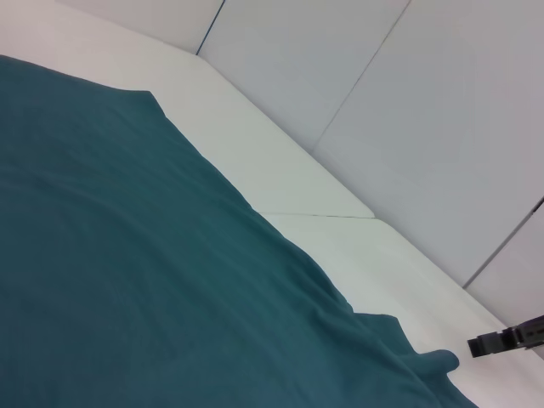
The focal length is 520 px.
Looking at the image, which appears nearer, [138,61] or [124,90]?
[124,90]

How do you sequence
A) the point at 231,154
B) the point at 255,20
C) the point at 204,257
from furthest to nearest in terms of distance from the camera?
1. the point at 255,20
2. the point at 231,154
3. the point at 204,257

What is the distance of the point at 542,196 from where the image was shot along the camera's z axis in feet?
2.520

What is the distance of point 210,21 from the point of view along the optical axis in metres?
1.140

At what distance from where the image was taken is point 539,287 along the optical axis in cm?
77.3

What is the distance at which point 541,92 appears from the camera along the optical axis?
76.9cm

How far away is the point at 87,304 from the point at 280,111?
770 mm

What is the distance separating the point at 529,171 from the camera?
2.557ft

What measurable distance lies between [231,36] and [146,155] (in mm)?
623

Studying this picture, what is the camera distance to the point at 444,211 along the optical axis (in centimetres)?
85.8

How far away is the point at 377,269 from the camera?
2.296 ft

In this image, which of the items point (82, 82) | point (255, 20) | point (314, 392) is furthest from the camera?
point (255, 20)

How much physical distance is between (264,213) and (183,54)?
584mm

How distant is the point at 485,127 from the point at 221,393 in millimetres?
650

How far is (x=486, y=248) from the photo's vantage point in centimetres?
81.9

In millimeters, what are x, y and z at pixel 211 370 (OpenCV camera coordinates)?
(-38, 112, 358)

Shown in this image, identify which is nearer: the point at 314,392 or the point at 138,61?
the point at 314,392

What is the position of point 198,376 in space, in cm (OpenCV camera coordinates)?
(-4.5, 11.3, 34.6)

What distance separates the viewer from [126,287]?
38.1 centimetres

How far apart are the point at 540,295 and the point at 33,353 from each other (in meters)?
0.720

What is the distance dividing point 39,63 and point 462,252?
67.6cm

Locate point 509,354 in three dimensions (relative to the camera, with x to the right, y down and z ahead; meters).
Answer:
(0.326, 0.198, 0.702)
